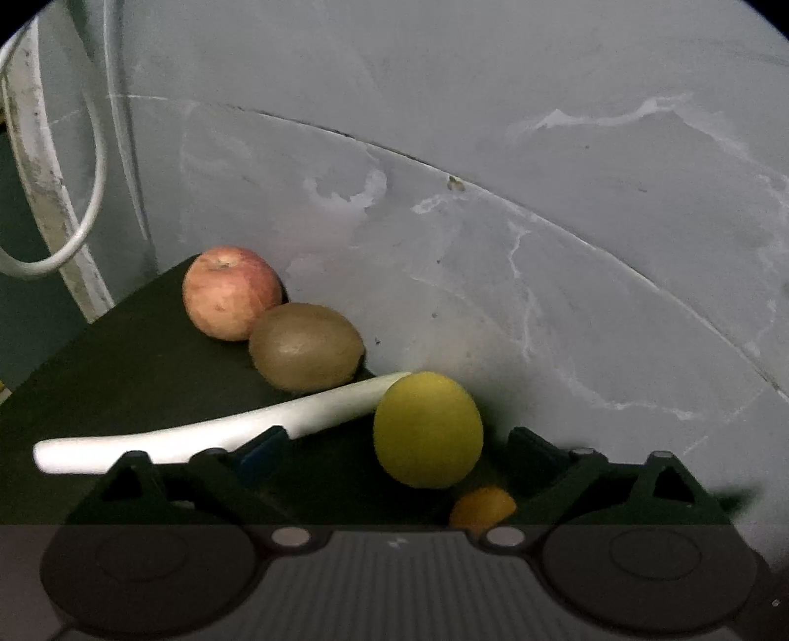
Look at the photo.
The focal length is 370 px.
How far should the jaws open to grab the brown kiwi? Round it.
around 7 cm

Can I get the width of the yellow lemon? Round it.
around 5 cm

From this vantage point, how far off is the small orange? Round it.
around 16 cm

Which is further off, the yellow lemon or the dark tabletop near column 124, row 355?
the dark tabletop

Camera distance of the white stalk? Round it.
around 17 cm

